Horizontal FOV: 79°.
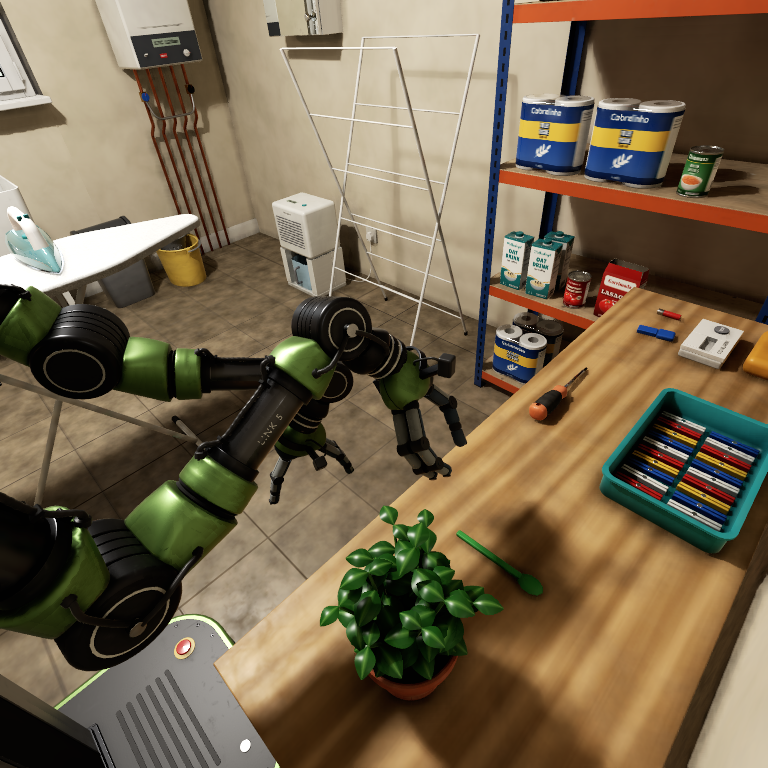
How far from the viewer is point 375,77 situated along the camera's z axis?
7.438ft

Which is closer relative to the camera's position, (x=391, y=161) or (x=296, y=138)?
(x=391, y=161)

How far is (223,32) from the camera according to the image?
2.914 meters

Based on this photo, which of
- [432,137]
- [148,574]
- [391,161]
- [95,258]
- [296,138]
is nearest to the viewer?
[148,574]

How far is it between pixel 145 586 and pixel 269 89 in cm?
321.8

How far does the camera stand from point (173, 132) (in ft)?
10.058

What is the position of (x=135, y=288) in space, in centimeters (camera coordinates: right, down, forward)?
(-159.6, -61.3, 296.5)

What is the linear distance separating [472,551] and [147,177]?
338.7 cm

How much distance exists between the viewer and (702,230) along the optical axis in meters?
1.612

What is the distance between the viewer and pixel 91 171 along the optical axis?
2862 mm

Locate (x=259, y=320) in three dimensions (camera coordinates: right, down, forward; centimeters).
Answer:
(-73.7, -37.6, 273.4)

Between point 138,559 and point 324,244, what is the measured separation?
2.523 meters

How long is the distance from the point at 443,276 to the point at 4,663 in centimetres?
237.8

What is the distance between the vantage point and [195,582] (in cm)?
148.9

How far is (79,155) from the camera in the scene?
2.787 m

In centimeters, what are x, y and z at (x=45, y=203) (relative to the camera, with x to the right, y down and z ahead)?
(-202.7, -108.1, 276.6)

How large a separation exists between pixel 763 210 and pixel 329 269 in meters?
2.148

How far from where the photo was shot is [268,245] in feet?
11.833

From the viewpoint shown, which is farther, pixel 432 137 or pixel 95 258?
pixel 432 137

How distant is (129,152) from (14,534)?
337.1cm

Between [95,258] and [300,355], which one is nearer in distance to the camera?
[300,355]

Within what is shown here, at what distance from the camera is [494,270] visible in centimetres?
233.0

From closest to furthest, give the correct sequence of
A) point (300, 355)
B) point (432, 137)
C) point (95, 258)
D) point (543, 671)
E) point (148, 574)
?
1. point (148, 574)
2. point (300, 355)
3. point (543, 671)
4. point (95, 258)
5. point (432, 137)
